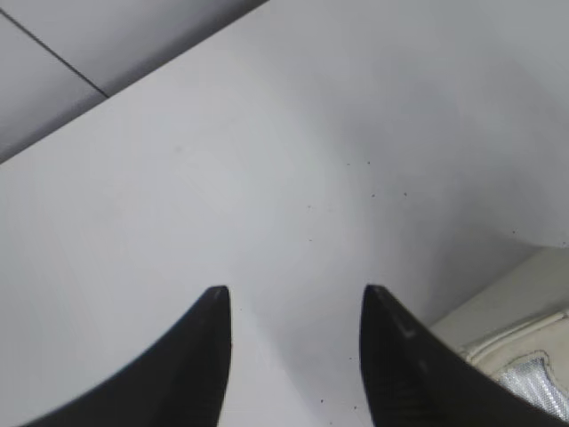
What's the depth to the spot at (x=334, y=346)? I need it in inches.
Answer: 15.1 in
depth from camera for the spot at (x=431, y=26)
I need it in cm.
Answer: 42.0 cm
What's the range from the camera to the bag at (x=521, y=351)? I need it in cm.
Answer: 23.9 cm
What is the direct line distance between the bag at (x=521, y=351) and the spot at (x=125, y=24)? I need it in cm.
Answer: 45.3 cm
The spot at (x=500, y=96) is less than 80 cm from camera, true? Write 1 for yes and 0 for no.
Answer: 1
